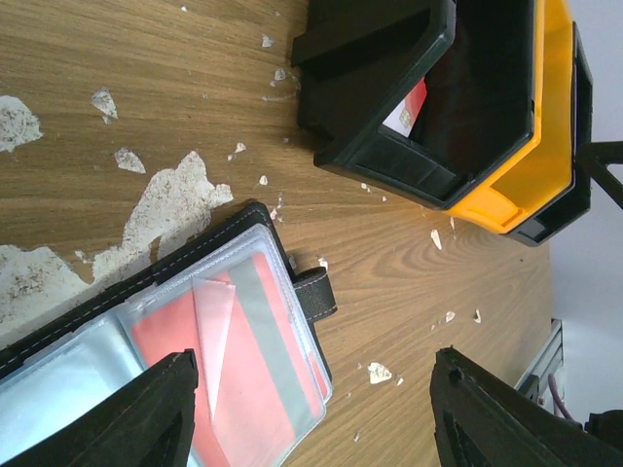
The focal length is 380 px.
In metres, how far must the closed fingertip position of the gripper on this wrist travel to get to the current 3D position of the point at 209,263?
0.059

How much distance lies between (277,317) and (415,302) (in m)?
0.150

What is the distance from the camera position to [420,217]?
28.0cm

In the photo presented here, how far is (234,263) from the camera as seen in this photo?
140mm

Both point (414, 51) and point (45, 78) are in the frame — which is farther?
point (414, 51)

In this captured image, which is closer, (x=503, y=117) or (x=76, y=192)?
(x=76, y=192)

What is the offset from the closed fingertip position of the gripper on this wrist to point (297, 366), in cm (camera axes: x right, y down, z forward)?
(-0.6, 2.1, 6.9)

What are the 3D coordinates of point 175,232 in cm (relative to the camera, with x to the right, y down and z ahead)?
(-4.9, -0.2, 14.0)

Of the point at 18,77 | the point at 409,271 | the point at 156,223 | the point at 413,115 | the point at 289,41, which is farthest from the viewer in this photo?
the point at 409,271

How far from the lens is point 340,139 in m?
0.156

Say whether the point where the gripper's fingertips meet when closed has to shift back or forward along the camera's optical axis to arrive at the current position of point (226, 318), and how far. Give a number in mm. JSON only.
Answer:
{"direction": "forward", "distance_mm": 43}

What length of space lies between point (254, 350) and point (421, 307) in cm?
17.2

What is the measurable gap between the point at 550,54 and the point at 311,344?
318mm

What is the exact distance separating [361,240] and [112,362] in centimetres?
14.8

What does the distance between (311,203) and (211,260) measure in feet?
0.241

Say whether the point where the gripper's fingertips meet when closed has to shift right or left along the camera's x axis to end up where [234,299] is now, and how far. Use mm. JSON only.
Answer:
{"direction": "left", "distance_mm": 29}

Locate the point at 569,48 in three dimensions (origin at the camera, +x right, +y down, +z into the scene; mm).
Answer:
(212, -155, 308)

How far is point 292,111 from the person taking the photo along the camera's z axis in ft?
0.603

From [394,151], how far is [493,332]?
0.314 metres

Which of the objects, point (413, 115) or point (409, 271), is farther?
point (409, 271)

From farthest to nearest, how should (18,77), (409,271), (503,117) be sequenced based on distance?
(409,271), (503,117), (18,77)

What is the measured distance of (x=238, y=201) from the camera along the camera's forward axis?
160 millimetres

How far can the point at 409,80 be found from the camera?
0.455ft

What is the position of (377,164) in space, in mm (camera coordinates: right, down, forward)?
(30, -33, 173)

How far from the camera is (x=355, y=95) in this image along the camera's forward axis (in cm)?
15.5

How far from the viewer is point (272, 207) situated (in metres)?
0.175

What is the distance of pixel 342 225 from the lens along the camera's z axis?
212 mm
